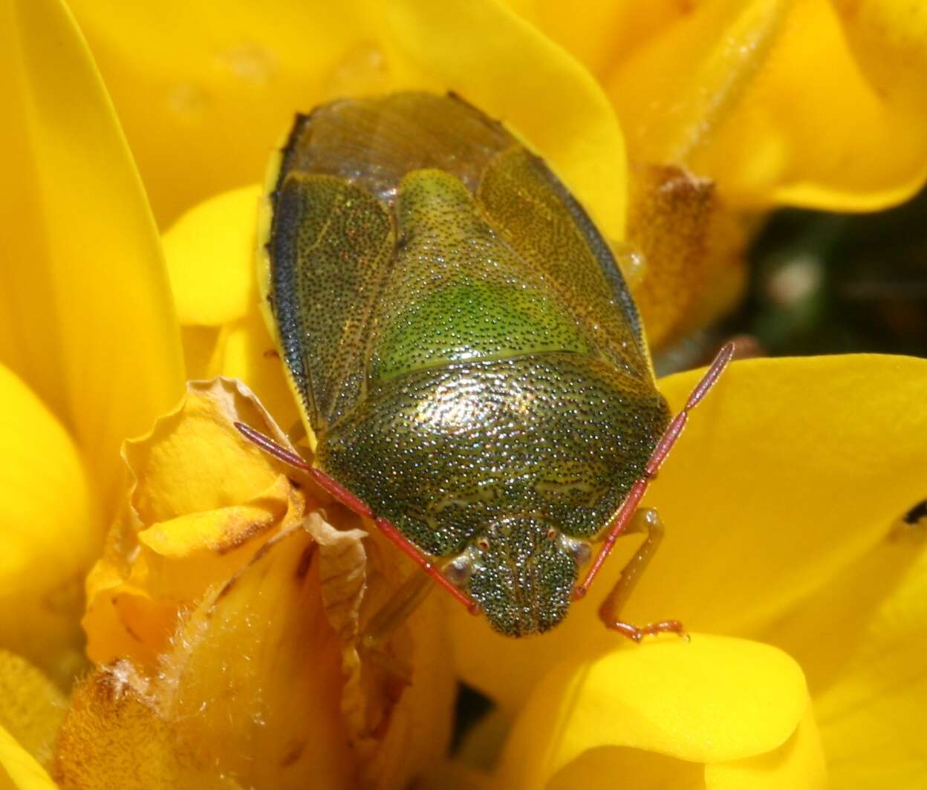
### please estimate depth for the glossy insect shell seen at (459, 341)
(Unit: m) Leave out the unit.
0.04

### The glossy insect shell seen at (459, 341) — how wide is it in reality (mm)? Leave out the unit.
7

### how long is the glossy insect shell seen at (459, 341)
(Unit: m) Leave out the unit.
0.01

